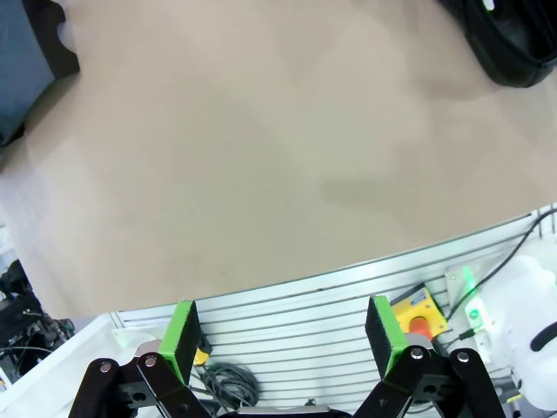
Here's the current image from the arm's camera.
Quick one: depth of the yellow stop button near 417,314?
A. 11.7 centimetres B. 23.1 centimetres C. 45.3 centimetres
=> C
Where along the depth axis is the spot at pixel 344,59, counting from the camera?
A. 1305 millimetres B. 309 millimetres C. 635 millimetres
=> B
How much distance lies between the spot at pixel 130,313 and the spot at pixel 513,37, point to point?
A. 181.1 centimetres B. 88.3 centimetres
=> B
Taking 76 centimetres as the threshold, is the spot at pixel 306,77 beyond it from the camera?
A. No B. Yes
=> A
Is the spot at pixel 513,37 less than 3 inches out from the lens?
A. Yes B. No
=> B
